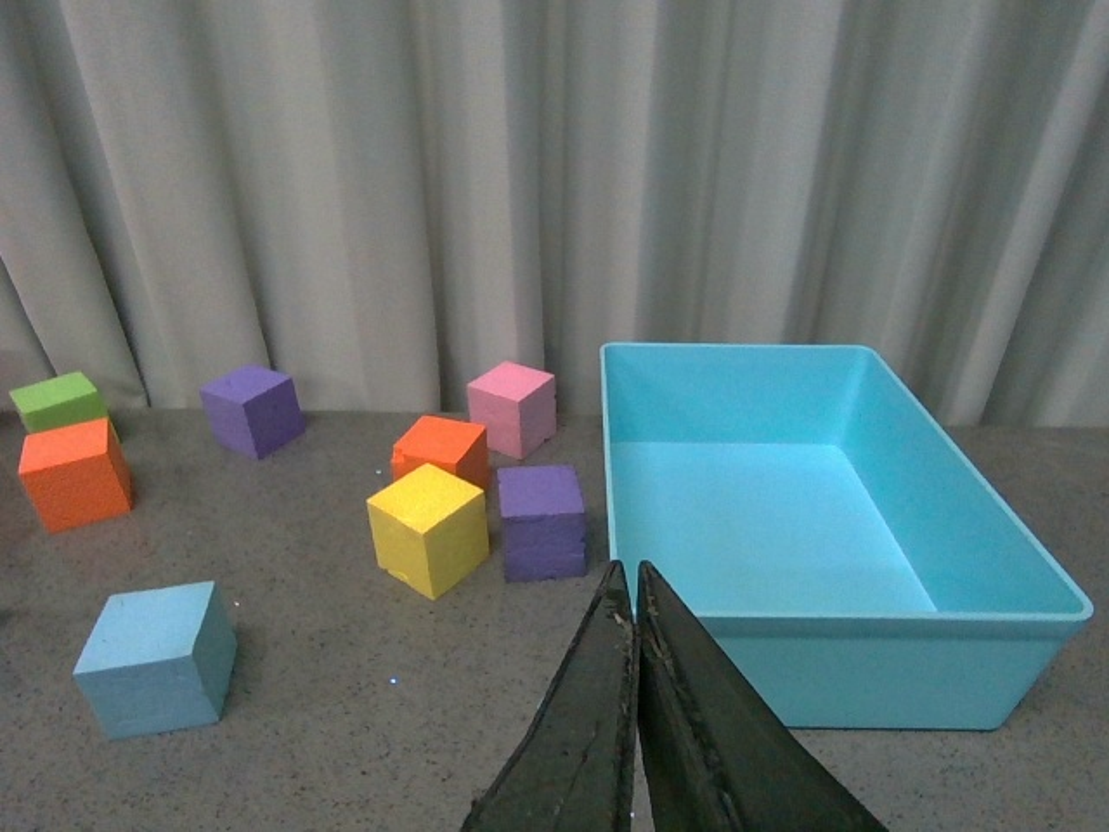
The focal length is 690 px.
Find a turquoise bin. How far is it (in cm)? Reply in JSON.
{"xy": [853, 562], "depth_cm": 51.4}
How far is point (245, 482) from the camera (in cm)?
60.8
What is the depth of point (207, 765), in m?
0.38
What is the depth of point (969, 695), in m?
0.37
